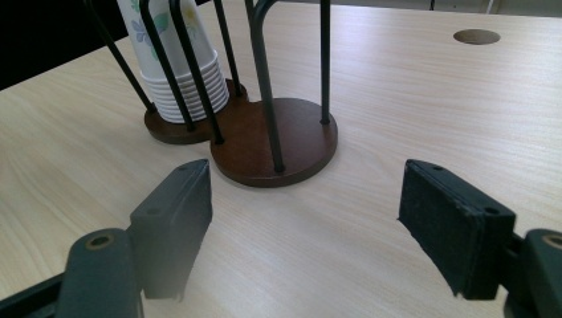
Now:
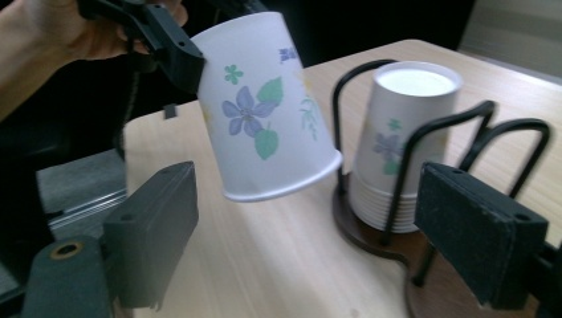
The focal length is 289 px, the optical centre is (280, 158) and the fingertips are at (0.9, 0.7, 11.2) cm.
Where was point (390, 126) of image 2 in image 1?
[134, 8]
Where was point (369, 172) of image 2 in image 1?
[146, 63]
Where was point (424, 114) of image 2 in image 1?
out of view
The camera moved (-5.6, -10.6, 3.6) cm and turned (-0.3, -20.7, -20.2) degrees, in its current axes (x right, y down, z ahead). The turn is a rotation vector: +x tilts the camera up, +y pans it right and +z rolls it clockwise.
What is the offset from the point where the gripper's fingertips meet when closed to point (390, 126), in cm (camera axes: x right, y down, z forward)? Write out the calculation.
Same point in image 1: (134, 8)
Lens distortion: small
With the camera's turn undone = (134, 8) rotated by (0.3, 20.7, 20.2) degrees = (301, -4)
Disparity in y = -4 − 126 = -130 px
Pixels from centre = -4 − 158 = -162 px
Depth = (focal length × move down − pixels from centre × move ahead) ÷ disparity = (289 × (-10.6) − (-162) × 3.6) ÷ (-130) = (-3063.4 − (-583.2)) ÷ (-130) = -2480.2 ÷ (-130) = 19.1 cm
Right of the camera = (x − centre x) × depth ÷ focal length = (390 − 280) × 19.1 ÷ 289 = 7.3 cm
Down from the camera = (y − centre y) × depth ÷ focal length = (126 − 158) × 19.1 ÷ 289 = -2.1 cm
Offset = (right, down, depth) − fingertips = (7.3, -2.1, 19.1) − (0.9, 0.7, 11.2) = (6.4, -2.8, 7.9) cm
Would the fingertips close on that exact spot? no
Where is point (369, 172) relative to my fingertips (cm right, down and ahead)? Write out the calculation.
Same point in image 1: (146, 63)
Lens distortion: small
With the camera's turn undone = (146, 63) rotated by (0.3, 20.7, 20.2) degrees = (294, 48)
Disparity in y = 48 − 172 = -124 px
Pixels from centre = 48 − 158 = -110 px
Depth = (focal length × move down − pixels from centre × move ahead) ÷ disparity = (289 × (-10.6) − (-110) × 3.6) ÷ (-124) = (-3063.4 − (-396)) ÷ (-124) = -2667.4 ÷ (-124) = 21.5 cm
Right of the camera = (x − centre x) × depth ÷ focal length = (369 − 280) × 21.5 ÷ 289 = 6.6 cm
Down from the camera = (y − centre y) × depth ÷ focal length = (172 − 158) × 21.5 ÷ 289 = 1.0 cm
Offset = (right, down, depth) − fingertips = (6.6, 1.0, 21.5) − (0.9, 0.7, 11.2) = (5.7, 0.3, 10.3) cm
Would the fingertips close on that exact spot? no
